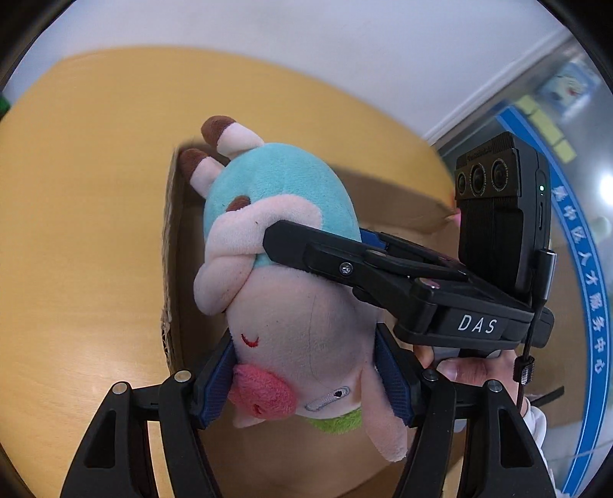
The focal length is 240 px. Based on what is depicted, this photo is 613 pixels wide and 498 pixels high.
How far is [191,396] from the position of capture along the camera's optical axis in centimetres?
6.9

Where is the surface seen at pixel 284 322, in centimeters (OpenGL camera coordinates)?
(-0.9, -2.4, -9.5)

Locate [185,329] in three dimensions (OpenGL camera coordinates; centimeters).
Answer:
(-9.6, -5.1, -16.4)

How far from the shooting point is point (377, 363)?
0.101 metres

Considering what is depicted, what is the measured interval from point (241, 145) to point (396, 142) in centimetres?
61.7

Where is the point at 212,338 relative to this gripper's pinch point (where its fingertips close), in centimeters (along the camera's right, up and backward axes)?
(-7.6, -2.4, -4.5)

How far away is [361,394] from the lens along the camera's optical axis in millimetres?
98

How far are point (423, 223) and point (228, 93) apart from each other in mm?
400

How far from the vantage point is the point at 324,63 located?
469mm

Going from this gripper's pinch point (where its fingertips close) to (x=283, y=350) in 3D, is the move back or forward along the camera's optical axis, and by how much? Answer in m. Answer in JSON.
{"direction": "back", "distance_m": 0.035}

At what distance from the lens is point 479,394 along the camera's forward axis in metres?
0.060

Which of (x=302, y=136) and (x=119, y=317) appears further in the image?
(x=302, y=136)

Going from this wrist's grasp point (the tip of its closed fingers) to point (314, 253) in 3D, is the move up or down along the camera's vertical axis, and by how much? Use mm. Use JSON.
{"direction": "up", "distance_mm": 40}

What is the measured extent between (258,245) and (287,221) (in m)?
0.016

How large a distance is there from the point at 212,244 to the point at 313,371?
0.073 meters

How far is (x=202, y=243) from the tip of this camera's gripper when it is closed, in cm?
12.8

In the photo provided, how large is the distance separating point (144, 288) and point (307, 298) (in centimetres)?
15.3

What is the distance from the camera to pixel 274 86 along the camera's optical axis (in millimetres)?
394

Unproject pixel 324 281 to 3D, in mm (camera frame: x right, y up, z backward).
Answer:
(7, -7, -98)

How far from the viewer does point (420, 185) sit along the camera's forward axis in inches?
20.62

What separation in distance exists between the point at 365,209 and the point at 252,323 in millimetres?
223

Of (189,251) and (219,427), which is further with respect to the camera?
(189,251)

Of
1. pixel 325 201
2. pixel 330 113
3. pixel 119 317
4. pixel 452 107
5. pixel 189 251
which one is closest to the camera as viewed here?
pixel 325 201

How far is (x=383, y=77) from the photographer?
52.1 cm

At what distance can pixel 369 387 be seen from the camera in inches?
3.73

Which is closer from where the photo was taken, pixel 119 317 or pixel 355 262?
pixel 355 262

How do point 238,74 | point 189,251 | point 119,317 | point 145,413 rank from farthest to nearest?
point 238,74 → point 189,251 → point 119,317 → point 145,413
